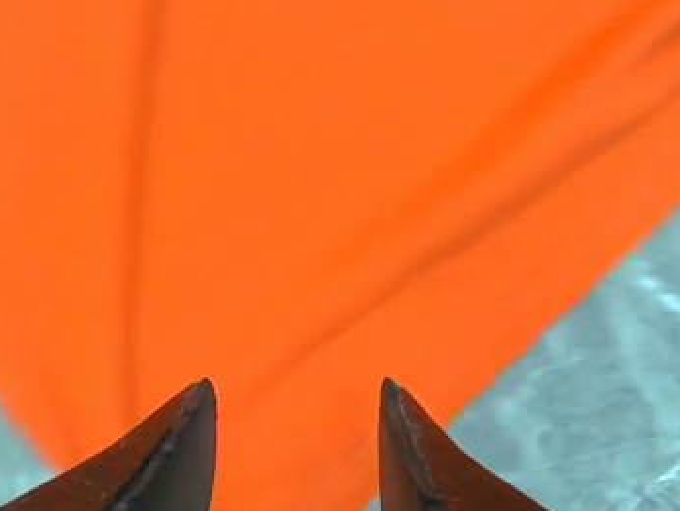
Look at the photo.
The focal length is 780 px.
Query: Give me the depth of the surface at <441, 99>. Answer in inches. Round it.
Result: Around 10 inches
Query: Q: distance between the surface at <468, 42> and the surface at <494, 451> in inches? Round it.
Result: Around 5 inches
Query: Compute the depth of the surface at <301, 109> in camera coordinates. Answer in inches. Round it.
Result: Around 10 inches
